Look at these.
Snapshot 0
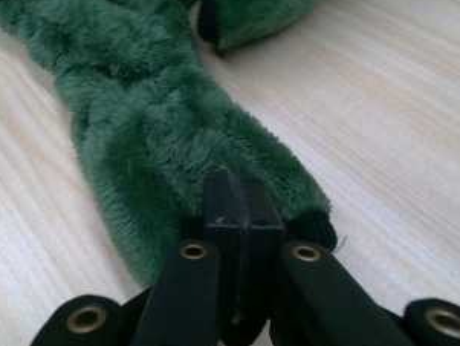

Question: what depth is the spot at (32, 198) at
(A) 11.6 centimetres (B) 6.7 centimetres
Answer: A

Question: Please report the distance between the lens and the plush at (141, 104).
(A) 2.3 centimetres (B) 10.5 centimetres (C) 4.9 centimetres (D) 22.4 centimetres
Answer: B

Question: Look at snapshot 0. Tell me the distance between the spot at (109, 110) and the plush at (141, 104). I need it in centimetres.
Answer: 1.1 centimetres

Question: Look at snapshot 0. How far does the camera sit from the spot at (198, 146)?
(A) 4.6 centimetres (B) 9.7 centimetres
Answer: B

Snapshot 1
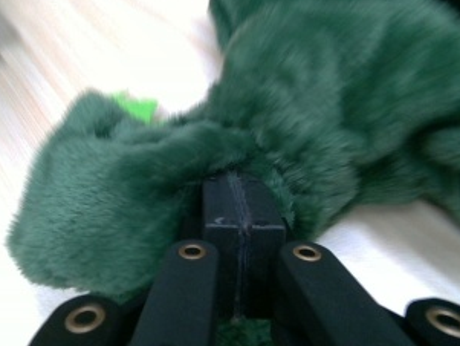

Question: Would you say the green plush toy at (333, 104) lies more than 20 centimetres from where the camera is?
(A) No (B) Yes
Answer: A

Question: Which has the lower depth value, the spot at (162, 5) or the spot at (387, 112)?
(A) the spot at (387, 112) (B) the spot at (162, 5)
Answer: A

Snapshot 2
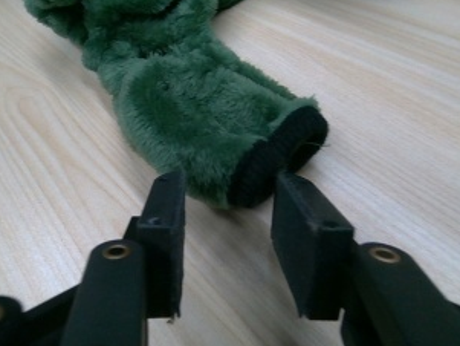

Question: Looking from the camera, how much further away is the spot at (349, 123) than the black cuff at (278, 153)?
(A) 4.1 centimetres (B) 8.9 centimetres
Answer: A

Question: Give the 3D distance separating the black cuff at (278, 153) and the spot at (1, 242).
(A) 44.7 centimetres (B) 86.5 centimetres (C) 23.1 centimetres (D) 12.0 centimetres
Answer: D

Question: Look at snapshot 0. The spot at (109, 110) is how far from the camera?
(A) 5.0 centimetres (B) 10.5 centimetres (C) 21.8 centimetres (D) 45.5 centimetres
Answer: B

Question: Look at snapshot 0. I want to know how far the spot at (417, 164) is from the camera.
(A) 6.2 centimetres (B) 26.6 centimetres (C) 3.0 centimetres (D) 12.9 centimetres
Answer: D

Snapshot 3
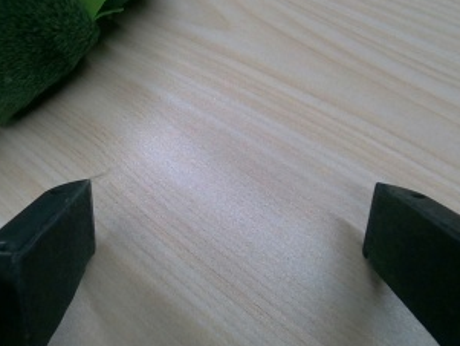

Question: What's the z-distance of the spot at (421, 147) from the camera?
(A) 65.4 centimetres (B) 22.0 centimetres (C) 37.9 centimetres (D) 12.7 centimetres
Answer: D

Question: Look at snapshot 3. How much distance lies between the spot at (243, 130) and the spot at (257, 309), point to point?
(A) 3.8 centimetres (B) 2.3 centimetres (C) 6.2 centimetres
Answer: C

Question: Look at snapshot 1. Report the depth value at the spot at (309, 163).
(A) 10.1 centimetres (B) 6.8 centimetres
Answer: A

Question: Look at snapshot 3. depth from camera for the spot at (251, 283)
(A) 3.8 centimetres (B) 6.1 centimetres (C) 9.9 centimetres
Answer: C

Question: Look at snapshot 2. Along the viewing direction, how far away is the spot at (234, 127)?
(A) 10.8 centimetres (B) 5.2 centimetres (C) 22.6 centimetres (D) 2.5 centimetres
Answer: A

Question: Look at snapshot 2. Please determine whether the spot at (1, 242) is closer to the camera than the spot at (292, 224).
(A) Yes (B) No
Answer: B

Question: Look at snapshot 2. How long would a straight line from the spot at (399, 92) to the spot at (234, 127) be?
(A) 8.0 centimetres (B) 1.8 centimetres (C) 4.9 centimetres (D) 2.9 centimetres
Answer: A

